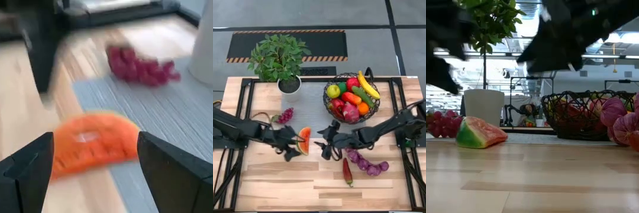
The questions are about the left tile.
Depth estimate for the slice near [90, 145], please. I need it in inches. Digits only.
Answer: 9.4
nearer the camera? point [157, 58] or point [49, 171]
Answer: point [49, 171]
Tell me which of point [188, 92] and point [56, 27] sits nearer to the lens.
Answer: point [56, 27]
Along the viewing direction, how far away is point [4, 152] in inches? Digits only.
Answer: 9.7
